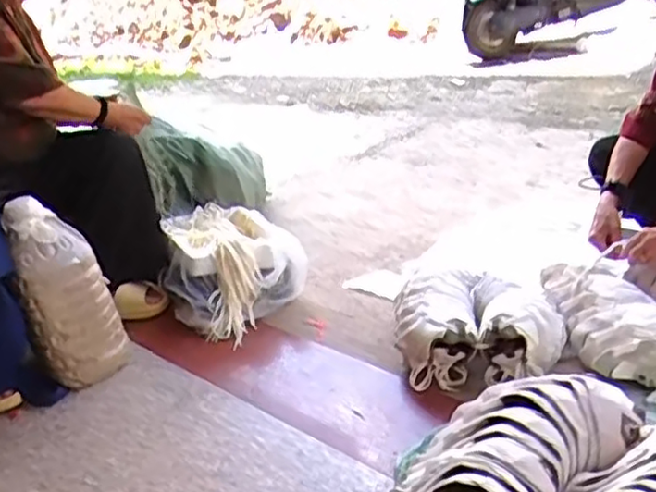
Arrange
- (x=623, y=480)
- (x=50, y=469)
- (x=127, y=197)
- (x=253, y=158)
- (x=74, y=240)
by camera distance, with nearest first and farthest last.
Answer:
(x=623, y=480)
(x=50, y=469)
(x=74, y=240)
(x=127, y=197)
(x=253, y=158)

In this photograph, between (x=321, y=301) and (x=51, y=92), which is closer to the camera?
(x=51, y=92)

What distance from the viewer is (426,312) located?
54.11 inches

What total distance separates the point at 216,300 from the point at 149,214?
311mm

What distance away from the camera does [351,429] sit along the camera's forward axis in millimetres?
1262

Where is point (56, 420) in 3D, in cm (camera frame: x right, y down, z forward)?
(-56.7, 36.4, 140.3)

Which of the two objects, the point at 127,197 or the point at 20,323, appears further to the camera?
the point at 127,197

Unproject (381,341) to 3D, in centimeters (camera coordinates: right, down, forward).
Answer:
(12.5, 22.3, 156.6)

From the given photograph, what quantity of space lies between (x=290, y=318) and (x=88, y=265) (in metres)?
0.51

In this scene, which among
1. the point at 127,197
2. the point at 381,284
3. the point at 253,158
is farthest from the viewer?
the point at 253,158

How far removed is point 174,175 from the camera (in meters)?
1.94

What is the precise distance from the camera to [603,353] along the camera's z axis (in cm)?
137.7

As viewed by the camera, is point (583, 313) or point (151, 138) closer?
point (583, 313)

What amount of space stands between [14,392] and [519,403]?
105.7 centimetres

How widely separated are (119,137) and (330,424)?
87.4cm

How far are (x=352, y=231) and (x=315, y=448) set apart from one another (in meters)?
1.30

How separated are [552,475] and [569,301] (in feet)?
2.22

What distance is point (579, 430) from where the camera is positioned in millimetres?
1016

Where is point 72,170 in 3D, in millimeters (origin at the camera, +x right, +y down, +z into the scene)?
(-637, -188, 1676)

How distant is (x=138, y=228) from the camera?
1784 mm

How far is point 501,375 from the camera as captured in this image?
1.34 metres

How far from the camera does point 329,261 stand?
2087mm

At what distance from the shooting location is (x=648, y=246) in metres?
1.57
